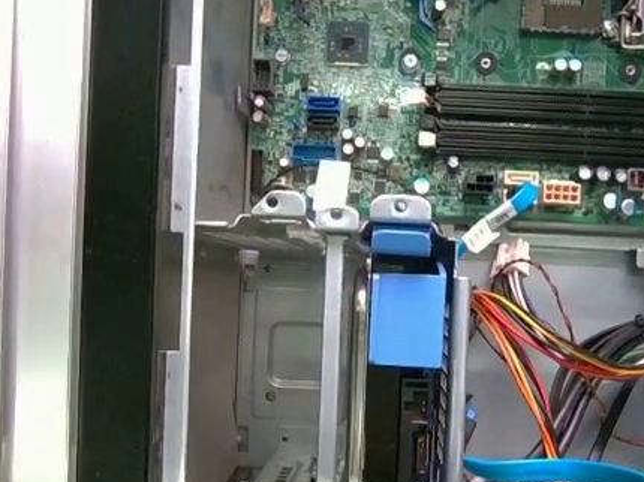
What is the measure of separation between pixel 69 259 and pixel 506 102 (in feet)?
0.823

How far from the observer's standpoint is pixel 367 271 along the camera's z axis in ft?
0.576

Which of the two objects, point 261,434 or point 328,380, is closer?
point 328,380

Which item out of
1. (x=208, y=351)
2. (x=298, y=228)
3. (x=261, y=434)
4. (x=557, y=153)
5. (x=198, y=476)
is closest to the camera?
(x=298, y=228)

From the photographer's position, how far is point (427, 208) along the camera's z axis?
0.164 metres

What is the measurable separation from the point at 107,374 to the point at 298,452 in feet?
0.602

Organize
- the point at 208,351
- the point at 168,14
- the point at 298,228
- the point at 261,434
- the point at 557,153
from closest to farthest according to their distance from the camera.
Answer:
the point at 168,14 → the point at 298,228 → the point at 208,351 → the point at 557,153 → the point at 261,434

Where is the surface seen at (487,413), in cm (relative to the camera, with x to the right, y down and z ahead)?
(9.0, 9.4, 30.8)

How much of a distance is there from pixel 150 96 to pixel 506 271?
19.8 centimetres

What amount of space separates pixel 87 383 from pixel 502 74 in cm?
24.6

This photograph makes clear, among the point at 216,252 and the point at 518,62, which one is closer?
the point at 216,252

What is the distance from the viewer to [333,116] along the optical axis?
0.305m

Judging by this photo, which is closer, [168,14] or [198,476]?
[168,14]

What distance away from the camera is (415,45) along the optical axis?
0.311 m

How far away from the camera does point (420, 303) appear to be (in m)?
0.165

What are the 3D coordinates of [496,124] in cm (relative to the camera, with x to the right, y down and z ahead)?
(8.9, -5.9, 30.1)

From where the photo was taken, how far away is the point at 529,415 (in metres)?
0.306

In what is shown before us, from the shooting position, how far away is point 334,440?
0.167 meters

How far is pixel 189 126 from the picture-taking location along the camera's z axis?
165mm

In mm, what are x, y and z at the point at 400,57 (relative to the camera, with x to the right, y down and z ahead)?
(41, -94, 310)

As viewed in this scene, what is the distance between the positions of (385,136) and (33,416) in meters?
0.249

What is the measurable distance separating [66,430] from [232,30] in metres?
0.233

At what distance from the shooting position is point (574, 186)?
0.941 ft
